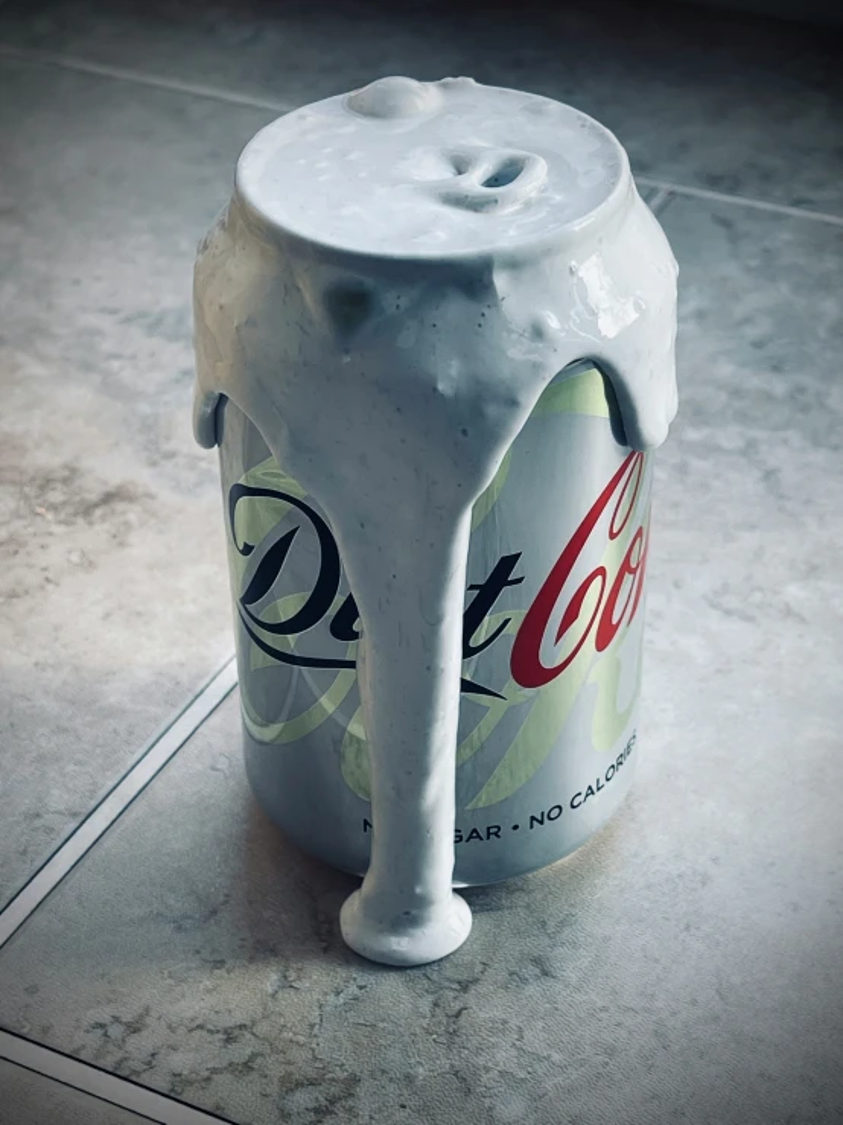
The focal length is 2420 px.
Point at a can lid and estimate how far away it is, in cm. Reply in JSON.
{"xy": [431, 169], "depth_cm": 35.9}
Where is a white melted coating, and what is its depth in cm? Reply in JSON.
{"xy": [420, 388], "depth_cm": 33.7}
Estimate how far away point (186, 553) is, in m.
0.497
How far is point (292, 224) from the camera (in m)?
0.343
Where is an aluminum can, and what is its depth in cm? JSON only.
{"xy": [530, 500], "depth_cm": 36.1}
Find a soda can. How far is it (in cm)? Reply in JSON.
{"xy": [507, 620], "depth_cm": 37.3}
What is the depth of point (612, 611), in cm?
38.7
